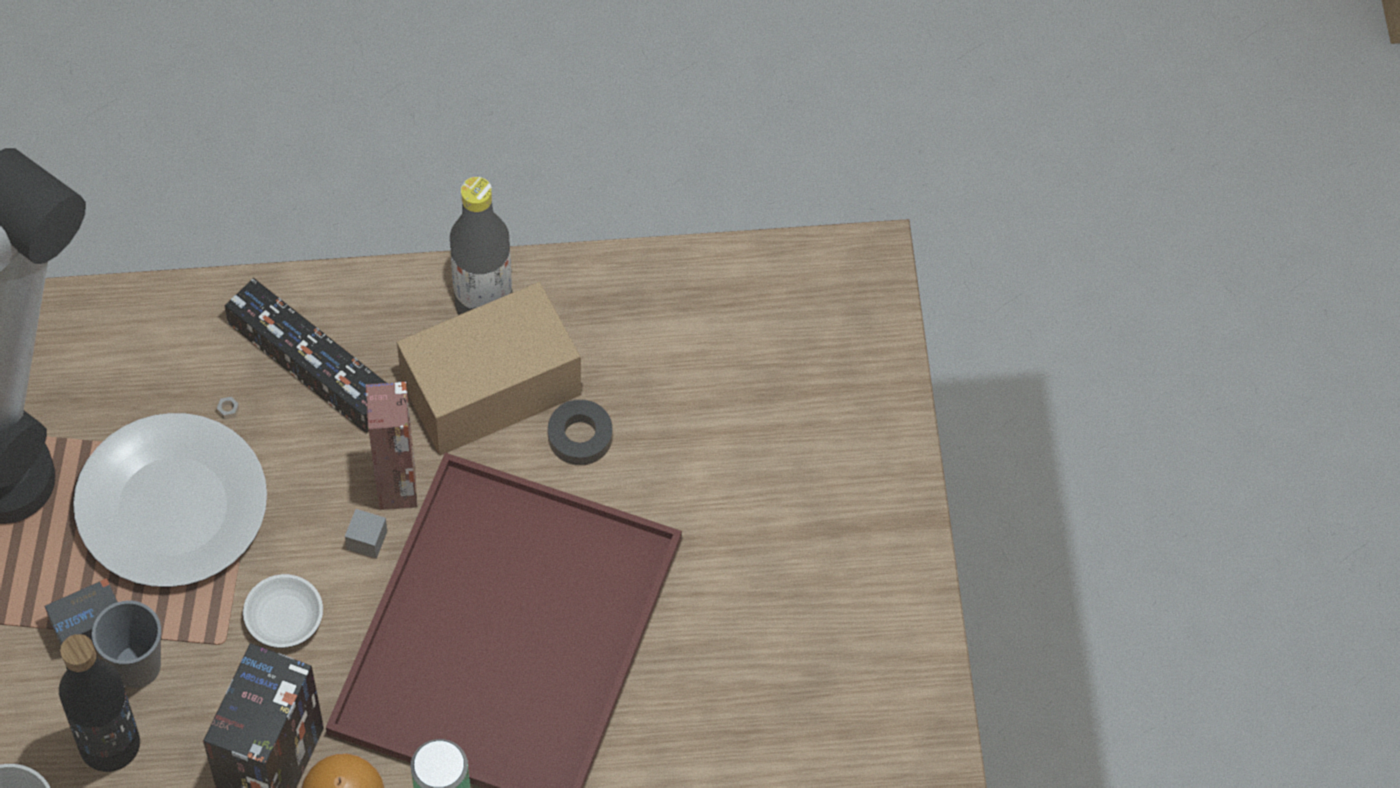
The distance between the camera and the surface at (1118, 383) comes out to 461 cm.
The distance between the lens and the bottle seen at (97, 707) is 327 cm.
The box seen at (265, 723) sits 326 cm from the camera.
The distance from the camera to the plate seen at (170, 499) is 353 cm.
The estimated depth of the surface at (451, 672) from the camera is 346 cm.
The depth of the surface at (434, 432) is 354 cm.
